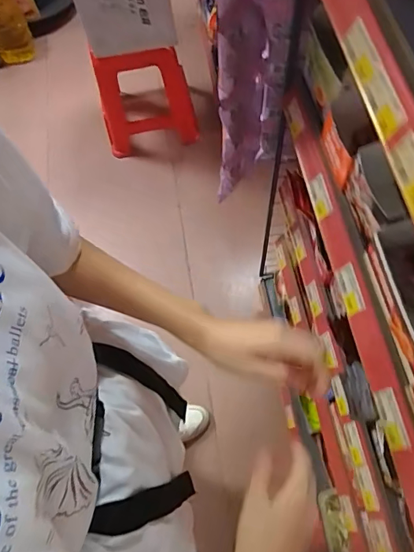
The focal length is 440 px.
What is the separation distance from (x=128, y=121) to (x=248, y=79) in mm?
1024

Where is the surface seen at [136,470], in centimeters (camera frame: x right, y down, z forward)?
(-7.0, 19.5, 46.1)

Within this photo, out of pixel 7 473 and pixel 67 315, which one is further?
pixel 67 315

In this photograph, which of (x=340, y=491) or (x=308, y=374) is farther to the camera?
(x=340, y=491)

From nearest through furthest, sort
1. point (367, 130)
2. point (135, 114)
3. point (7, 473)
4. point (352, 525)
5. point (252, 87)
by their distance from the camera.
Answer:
point (7, 473) < point (367, 130) < point (252, 87) < point (352, 525) < point (135, 114)

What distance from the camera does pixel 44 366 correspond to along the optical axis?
327 millimetres

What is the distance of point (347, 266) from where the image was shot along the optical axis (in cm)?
55.6

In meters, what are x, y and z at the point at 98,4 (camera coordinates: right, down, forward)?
(-0.285, -0.716, 1.155)

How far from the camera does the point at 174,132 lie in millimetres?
1585

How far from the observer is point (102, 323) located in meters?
0.54

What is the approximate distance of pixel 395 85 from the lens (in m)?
0.34

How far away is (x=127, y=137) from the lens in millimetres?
1614

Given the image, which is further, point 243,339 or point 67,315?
point 243,339

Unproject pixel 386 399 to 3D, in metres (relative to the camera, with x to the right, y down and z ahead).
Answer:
(0.201, 0.138, 0.495)

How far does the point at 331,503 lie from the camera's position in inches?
41.79

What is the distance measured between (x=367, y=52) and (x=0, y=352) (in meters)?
0.36

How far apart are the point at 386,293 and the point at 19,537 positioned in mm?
401

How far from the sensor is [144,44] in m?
1.25

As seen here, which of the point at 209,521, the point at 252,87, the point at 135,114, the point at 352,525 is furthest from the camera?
the point at 135,114

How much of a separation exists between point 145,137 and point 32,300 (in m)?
1.40

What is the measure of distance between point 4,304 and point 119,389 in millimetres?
212

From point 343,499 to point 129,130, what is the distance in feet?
4.30

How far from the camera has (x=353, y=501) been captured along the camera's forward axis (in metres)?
0.86
